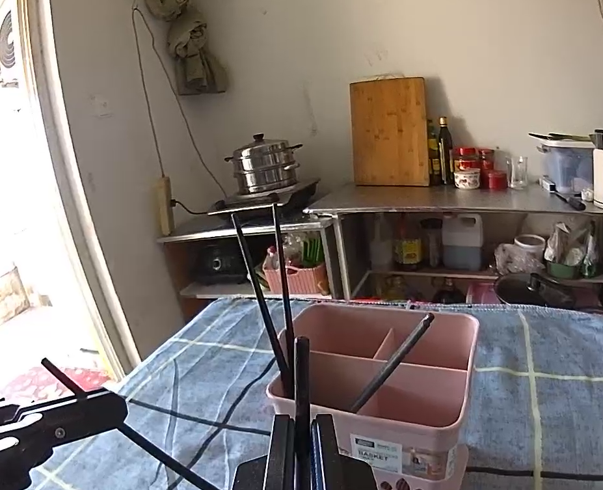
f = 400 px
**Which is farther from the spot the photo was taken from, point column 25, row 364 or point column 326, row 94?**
point column 25, row 364

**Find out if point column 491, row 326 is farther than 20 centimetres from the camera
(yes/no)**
Yes.

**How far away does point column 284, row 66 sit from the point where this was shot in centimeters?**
164

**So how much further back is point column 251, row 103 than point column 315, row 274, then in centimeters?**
39

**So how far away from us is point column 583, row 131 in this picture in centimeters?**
123

